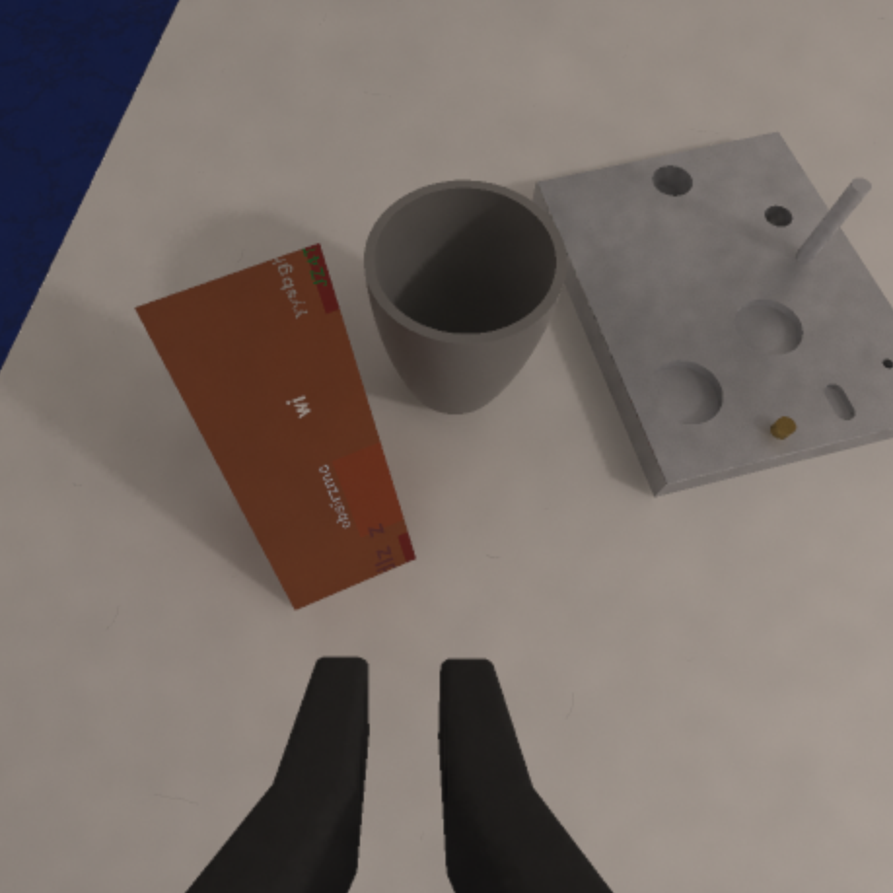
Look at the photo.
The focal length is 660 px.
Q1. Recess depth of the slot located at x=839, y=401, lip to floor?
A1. ~0.004 meters

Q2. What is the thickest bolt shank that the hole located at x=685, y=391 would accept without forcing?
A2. ~0.036 meters

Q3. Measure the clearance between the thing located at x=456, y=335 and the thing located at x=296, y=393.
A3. ~0.019 meters

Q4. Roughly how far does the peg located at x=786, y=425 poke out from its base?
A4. ~0.006 meters

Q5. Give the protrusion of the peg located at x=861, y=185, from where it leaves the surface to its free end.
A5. ~0.050 meters

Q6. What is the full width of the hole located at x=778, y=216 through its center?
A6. ~0.015 meters

